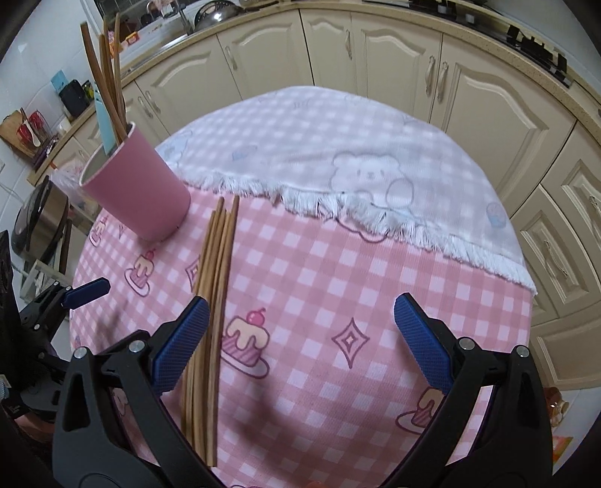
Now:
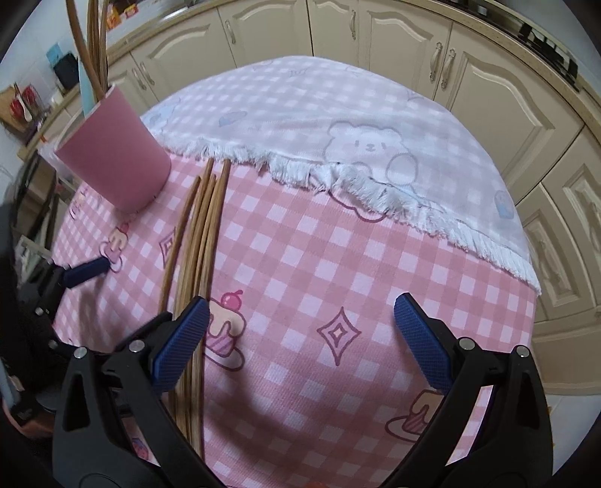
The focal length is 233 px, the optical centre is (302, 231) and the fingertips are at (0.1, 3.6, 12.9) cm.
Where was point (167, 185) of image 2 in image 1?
[188, 216]
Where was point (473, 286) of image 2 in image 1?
[468, 292]
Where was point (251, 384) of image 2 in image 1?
[276, 389]
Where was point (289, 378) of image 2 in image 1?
[308, 382]
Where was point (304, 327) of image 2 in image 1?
[320, 336]
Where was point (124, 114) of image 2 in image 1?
[146, 152]
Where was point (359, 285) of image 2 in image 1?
[366, 298]
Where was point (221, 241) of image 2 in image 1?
[243, 266]
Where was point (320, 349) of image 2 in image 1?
[335, 355]
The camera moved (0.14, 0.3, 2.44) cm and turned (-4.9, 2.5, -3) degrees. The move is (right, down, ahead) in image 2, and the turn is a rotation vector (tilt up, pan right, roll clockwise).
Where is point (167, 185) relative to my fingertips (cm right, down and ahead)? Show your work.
Same point in image 1: (188, 216)
Lens distortion: too large to triangulate
Depth: about 19.5 cm
Right of the camera: about -13.1 cm
Down from the camera: about -4.5 cm
From the fingertips = (right, down, depth) - fingertips = (-13.1, -4.5, 19.5) - (0.1, 3.6, 12.9) = (-13.2, -8.1, 6.6) cm
Between the fingers? no
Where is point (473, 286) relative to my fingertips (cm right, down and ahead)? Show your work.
Same point in image 1: (468, 292)
Lens distortion: significant, but it mostly cancels in the depth
Without the rotation = (468, 292) rotated by (4.9, -2.5, 3) degrees = (447, 278)
Shift in x = 447 - 473 = -26 px
Pixels from centre = 447 - 302 = 145 px
Depth = (focal length * move right - pixels from centre * move ahead) / shift = (233 * 0.14 - 145 * 2.44) / (-26) = (32.62 - 353.8) / (-26) = -321.18 / (-26) = 12.4 cm
Right of the camera: about 11.7 cm
Down from the camera: about 3.8 cm
From the fingertips = (right, down, depth) - fingertips = (11.7, 3.8, 12.4) - (0.1, 3.6, 12.9) = (11.6, 0.2, -0.5) cm
Between the fingers? no
